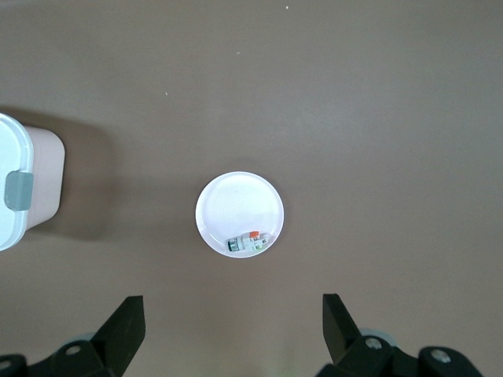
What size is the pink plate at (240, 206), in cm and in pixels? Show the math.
Real span: about 18.4 cm
Opposite edges: (196, 214), (284, 214)
Span in the image = 284 - 196 = 88 px
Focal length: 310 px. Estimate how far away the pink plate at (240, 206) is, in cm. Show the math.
Depth = focal length * real span / span in the image = 310 * 18.4 / 88 = 64.8 cm
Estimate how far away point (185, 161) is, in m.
0.640
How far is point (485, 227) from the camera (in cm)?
64.5
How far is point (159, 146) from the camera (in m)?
0.637
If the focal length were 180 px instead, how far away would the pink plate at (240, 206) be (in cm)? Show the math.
Depth = focal length * real span / span in the image = 180 * 18.4 / 88 = 37.6 cm
